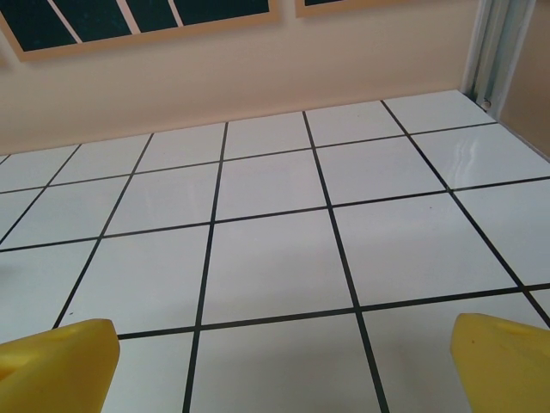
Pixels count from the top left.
Operator: Pixel (x=328, y=281): how much farther than pixel (x=357, y=369) (cm)?
Robot: 4.7 centimeters more distance.
Operator: Measure the straight-line distance from pixel (x=401, y=280) to the floor at pixel (x=275, y=258). Report lengths in cm.
Robot: My estimate is 8.8 centimeters.
Operator: Find the distance between pixel (x=324, y=164) and the camera. Report lengths in cm.
Robot: That's 33.5 centimeters.
Operator: For my depth test, please say which of pixel (x=76, y=90) and the floor at pixel (x=275, y=258) is the farther object.
Robot: Pixel (x=76, y=90) is more distant.
Operator: More than 60 centimeters between the camera and pixel (x=491, y=146)? (yes/no)
Robot: no
Operator: From the camera, how far is pixel (x=401, y=280) (cm)?
Robot: Depth: 22.0 centimeters.
